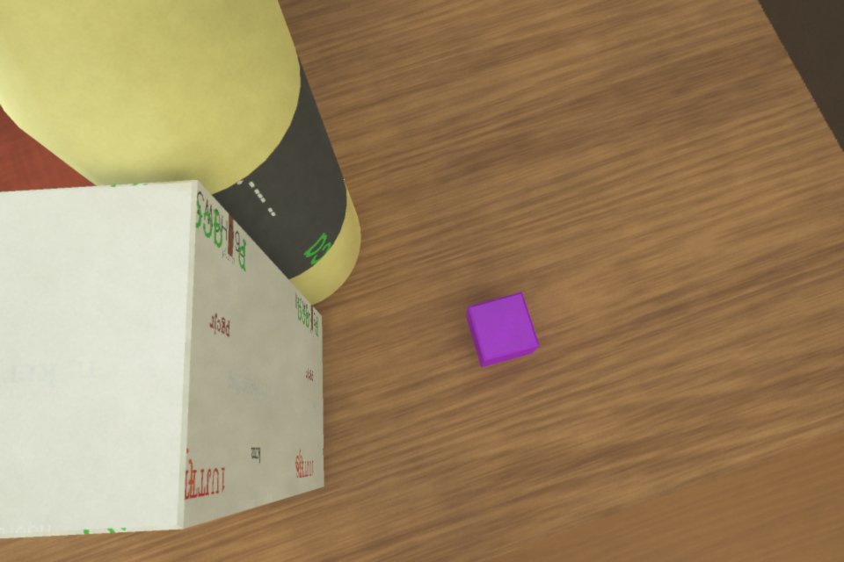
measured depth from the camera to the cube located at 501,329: 232 mm
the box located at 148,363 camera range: 117 mm
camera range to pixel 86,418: 114 mm
